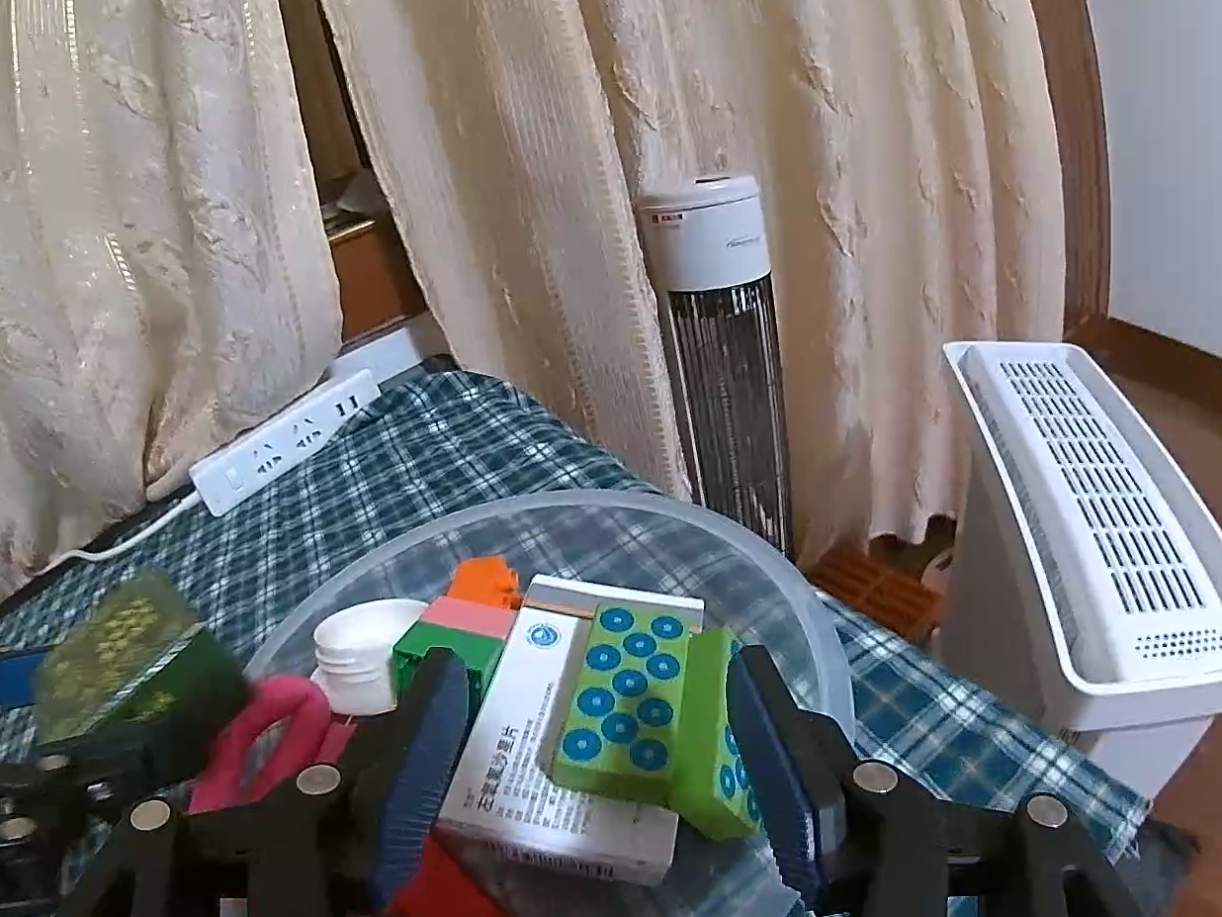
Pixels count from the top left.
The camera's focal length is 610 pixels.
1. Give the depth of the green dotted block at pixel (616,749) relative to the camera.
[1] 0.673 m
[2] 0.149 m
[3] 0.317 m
2
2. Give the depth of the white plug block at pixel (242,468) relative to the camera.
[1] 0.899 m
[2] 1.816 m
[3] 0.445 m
3
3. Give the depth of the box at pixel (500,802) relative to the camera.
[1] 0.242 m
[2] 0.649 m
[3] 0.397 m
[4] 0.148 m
4
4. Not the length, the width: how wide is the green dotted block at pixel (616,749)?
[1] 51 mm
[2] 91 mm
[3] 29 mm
3
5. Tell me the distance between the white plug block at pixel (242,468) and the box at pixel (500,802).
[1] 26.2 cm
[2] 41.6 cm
2
